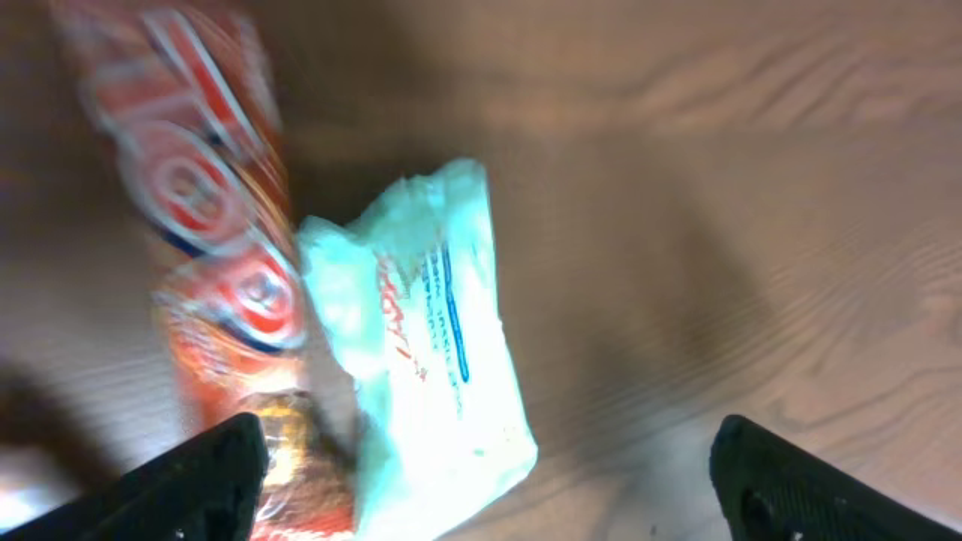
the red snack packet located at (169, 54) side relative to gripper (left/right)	left
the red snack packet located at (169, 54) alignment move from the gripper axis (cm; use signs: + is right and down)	-8.0, -6.8
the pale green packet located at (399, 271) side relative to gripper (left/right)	left
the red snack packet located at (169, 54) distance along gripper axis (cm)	6.4
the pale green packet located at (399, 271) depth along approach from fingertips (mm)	55
